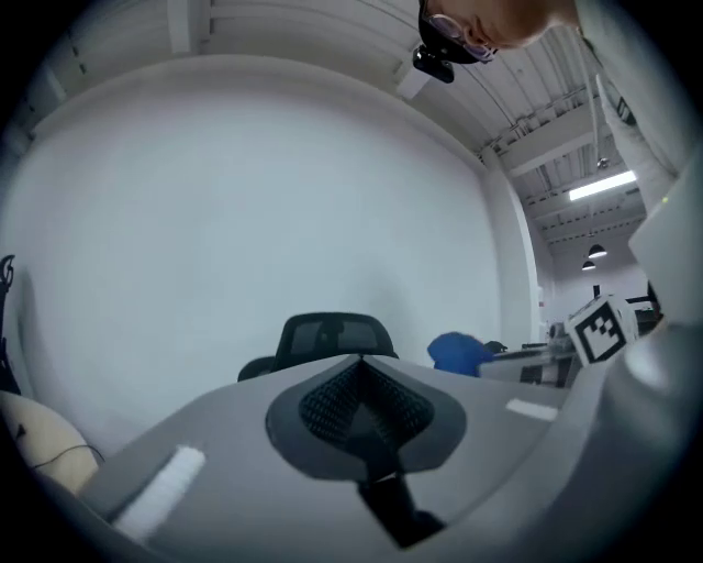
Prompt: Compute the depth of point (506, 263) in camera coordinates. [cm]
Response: Approximately 91.5 cm

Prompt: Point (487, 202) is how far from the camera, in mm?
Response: Approximately 1014 mm

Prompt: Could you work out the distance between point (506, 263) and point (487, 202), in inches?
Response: Approximately 19.6 in

